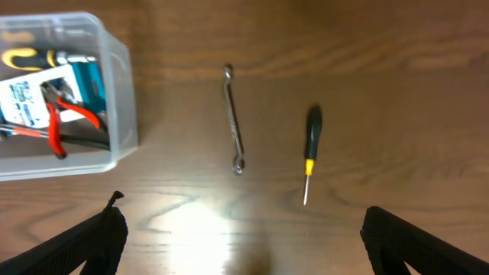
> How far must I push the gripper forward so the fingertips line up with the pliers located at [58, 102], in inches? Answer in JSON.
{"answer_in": 10.2}
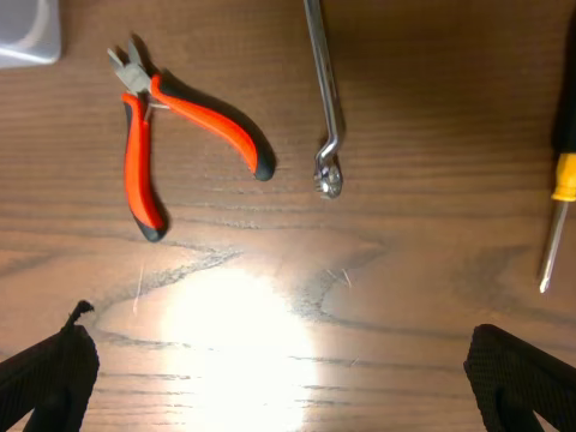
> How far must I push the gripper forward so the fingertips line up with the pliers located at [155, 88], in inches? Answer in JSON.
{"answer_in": 5.5}
